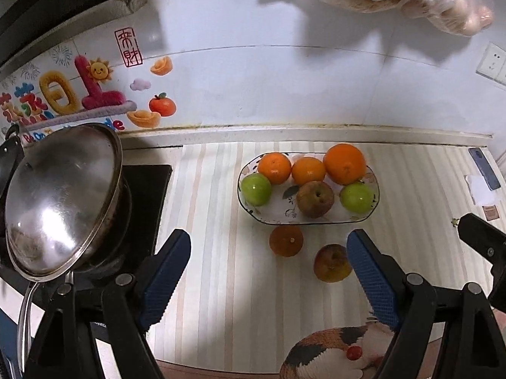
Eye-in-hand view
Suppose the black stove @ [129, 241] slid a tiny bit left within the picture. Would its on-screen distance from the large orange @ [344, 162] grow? Yes.
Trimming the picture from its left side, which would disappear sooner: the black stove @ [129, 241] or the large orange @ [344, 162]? The black stove.
